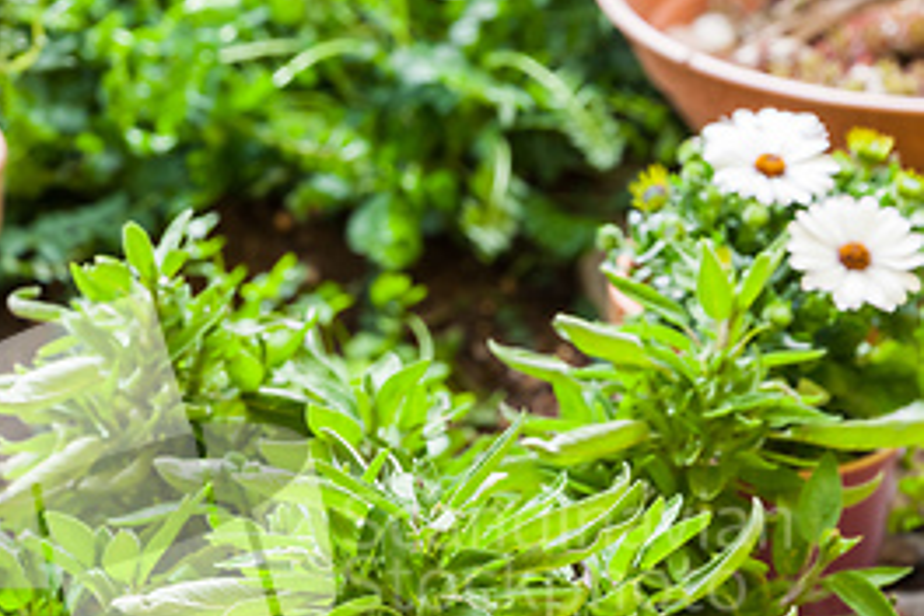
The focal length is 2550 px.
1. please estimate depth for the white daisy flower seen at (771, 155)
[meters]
0.92 m.
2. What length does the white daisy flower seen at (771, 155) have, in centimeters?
5 cm.
